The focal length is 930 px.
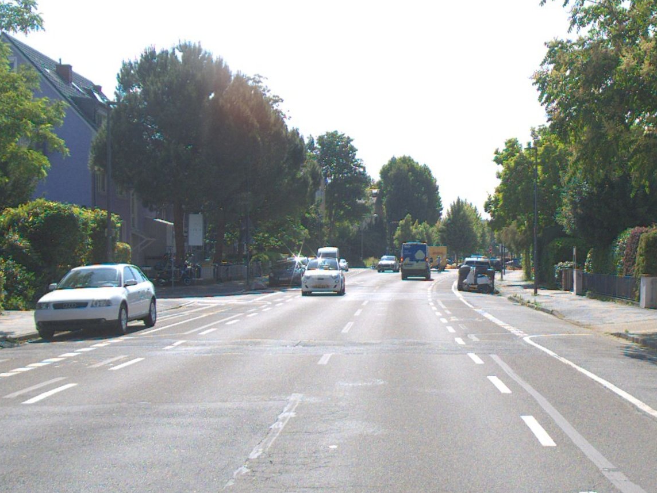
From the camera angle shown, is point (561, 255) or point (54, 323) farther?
point (561, 255)

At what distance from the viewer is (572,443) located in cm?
761

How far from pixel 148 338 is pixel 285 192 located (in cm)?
3938

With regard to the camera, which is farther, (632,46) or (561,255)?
(561,255)

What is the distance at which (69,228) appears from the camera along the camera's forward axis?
3046cm

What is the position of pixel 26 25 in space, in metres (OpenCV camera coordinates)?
(-6.77, -4.75, 21.63)

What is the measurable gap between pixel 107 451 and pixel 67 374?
17.3 feet

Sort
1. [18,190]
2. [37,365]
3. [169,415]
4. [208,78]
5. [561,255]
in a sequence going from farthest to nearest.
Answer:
[208,78] > [561,255] > [18,190] > [37,365] > [169,415]

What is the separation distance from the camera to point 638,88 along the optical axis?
55.5ft

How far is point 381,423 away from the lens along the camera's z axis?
27.0 ft

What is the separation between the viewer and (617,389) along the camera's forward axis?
10.6 m

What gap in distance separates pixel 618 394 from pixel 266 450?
481 cm

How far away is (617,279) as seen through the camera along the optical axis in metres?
32.0

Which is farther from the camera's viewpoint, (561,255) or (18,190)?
(561,255)

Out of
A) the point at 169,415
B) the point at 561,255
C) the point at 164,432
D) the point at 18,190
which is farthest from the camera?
the point at 561,255

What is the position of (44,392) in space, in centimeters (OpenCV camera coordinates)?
(-312, 154, 1056)

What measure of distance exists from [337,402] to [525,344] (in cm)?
760

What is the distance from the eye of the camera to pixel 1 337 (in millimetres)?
18073

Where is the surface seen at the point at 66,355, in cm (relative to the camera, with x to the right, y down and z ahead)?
(-406, 162, 1487)

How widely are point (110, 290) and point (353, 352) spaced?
6.94 meters

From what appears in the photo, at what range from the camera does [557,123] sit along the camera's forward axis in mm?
19001

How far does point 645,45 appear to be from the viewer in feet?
55.2

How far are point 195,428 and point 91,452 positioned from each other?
1118mm
